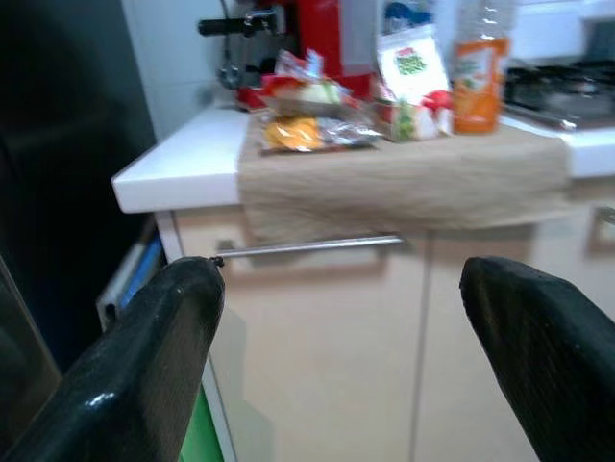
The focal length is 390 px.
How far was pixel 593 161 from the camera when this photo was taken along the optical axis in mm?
393

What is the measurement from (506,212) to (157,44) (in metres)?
0.763

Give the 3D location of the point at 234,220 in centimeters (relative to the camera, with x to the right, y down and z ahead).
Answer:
(-8.1, -1.0, 41.4)

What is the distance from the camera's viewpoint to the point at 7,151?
42.0 centimetres

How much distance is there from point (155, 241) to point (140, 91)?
0.532 metres

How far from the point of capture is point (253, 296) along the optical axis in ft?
1.523

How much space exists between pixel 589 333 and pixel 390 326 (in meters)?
0.452

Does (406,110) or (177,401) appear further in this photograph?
(406,110)

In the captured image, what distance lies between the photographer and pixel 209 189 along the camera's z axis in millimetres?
388

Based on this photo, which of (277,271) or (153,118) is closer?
(277,271)

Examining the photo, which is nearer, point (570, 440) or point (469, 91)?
point (570, 440)

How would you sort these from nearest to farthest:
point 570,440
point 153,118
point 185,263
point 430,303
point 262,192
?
point 570,440
point 185,263
point 262,192
point 430,303
point 153,118

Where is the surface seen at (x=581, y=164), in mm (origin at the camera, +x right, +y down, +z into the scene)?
(273, -67, 393)

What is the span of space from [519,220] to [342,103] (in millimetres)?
219

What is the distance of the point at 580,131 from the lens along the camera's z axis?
16.59 inches

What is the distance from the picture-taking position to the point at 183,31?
0.804 m

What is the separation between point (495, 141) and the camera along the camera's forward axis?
403 mm

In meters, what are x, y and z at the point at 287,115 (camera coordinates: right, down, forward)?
(-0.026, -0.125, 0.422)

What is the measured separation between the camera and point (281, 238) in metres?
0.414

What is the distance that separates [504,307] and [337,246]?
0.339 meters

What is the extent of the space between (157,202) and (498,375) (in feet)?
1.210

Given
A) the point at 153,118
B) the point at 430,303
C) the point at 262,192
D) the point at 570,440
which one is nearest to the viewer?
the point at 570,440

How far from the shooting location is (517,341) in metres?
0.077
